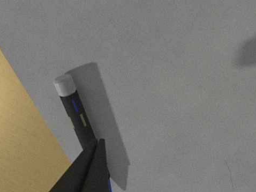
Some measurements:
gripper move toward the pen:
left by 1.8 centimetres, up by 0.1 centimetres and forward by 3.1 centimetres
